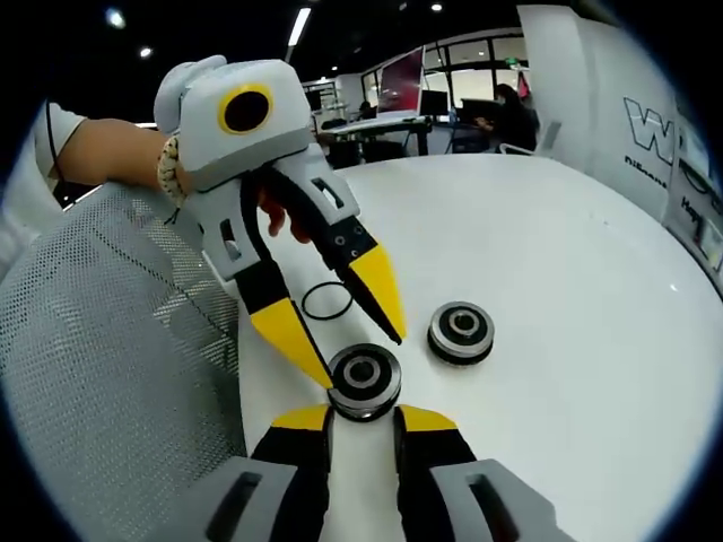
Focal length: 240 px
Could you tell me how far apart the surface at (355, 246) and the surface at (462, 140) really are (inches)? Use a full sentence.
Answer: A string stretched from the surface at (355, 246) to the surface at (462, 140) would measure 78.2 inches.
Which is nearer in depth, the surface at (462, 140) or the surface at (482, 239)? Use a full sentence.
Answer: For the surface at (462, 140) versus the surface at (482, 239), closer to the camera is the surface at (482, 239).
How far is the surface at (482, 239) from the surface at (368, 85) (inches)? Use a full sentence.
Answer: A string stretched from the surface at (482, 239) to the surface at (368, 85) would measure 198.1 inches.
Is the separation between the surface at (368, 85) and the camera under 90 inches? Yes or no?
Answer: no
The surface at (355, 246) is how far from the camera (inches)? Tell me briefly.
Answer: The surface at (355, 246) sits 4.6 inches from the camera.
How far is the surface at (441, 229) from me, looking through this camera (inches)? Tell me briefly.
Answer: The depth of the surface at (441, 229) is 10.1 inches.
